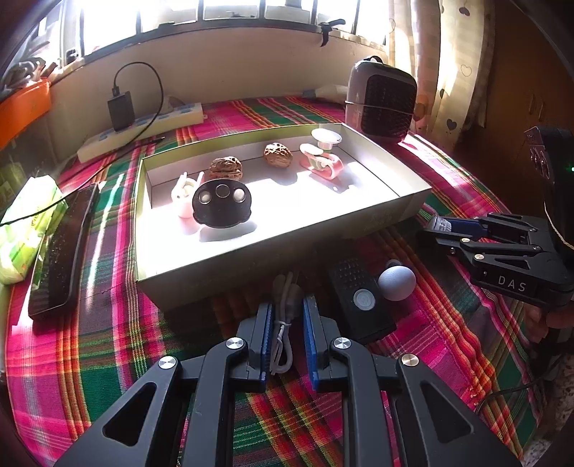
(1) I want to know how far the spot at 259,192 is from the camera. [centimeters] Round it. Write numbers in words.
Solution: twenty centimetres
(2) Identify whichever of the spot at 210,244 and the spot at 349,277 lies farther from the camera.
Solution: the spot at 210,244
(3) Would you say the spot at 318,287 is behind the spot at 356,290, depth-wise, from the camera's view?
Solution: yes
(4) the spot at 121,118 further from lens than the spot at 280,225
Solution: yes
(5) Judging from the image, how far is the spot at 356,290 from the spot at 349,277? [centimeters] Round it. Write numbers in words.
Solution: one centimetre
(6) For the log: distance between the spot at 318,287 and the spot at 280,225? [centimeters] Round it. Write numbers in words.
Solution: six centimetres
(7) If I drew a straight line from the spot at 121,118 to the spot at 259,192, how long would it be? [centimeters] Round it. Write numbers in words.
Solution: thirty-three centimetres
